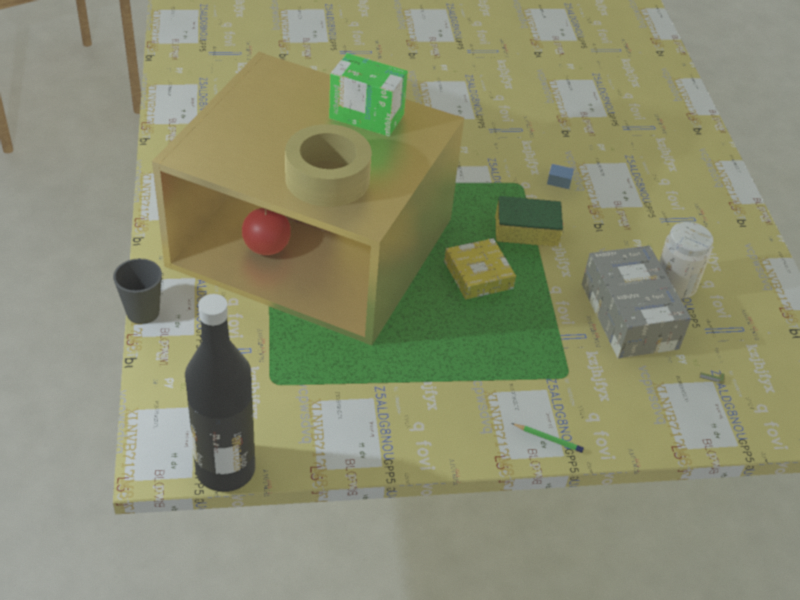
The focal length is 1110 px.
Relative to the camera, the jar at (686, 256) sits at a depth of 5.3ft.
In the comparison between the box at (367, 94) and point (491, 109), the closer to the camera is the box at (367, 94).
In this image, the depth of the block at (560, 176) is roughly 6.0ft.
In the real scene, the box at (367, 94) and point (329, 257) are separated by 0.9ft, point to point.
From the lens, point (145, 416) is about 4.8ft away.
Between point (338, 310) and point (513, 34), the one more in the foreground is point (338, 310).
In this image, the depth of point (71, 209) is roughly 9.5ft.
